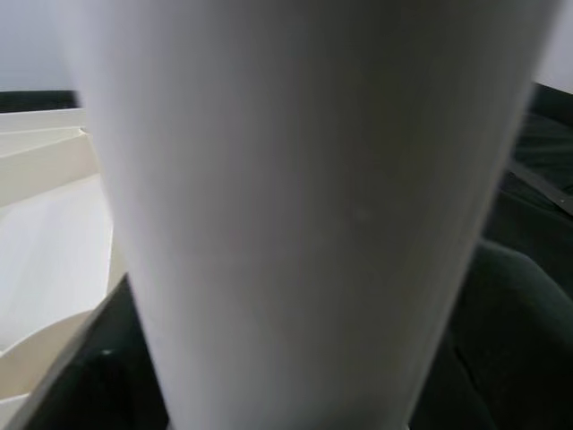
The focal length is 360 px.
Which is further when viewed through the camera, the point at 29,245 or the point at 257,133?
the point at 29,245

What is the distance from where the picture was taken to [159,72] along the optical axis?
0.150ft

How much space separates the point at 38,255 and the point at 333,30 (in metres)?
0.25

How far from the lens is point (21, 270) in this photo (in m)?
0.21

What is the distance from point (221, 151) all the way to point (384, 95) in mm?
22

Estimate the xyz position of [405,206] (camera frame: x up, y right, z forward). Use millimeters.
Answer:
(0, 17, 52)

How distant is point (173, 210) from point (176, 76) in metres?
0.02

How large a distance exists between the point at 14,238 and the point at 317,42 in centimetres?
26.7

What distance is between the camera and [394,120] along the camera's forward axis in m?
0.05

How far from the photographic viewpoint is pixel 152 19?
0.04 meters

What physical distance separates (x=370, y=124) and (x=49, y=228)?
0.27 meters

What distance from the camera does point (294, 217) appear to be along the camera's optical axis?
5.1 cm

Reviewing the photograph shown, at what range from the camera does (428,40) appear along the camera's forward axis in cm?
4.3

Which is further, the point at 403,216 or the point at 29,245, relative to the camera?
the point at 29,245

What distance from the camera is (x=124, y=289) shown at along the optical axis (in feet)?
0.21

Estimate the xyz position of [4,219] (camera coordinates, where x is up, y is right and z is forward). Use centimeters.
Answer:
(-0.8, -19.5, 25.0)

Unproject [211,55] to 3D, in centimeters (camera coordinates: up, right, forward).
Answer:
(1.9, -0.9, 4.4)

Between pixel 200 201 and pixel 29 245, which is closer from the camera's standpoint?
pixel 200 201

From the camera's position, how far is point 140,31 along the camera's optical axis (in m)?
0.04

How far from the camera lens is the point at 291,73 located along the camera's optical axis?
1.72 inches

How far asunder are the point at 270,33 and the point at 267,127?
1.1 centimetres
